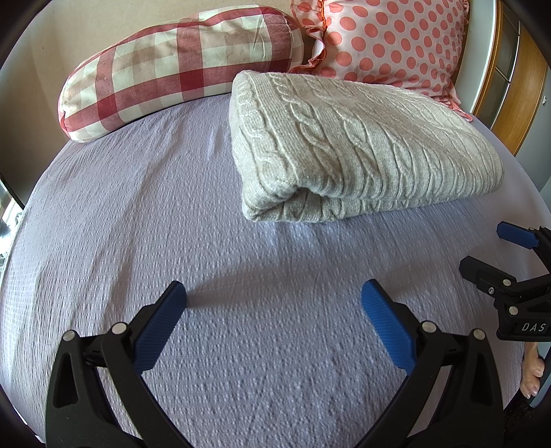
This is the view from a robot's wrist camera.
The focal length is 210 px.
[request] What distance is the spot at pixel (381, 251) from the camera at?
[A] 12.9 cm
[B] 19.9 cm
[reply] A
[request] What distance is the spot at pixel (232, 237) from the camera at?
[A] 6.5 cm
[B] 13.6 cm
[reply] B
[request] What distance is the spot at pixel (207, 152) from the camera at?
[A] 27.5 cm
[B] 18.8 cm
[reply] B
